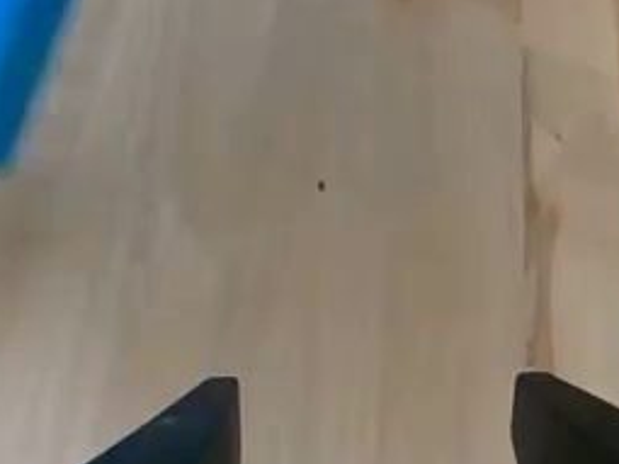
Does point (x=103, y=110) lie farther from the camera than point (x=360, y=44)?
no
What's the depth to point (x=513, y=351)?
9.0 inches
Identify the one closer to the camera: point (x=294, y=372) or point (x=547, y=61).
point (x=294, y=372)
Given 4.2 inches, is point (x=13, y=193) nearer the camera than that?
no
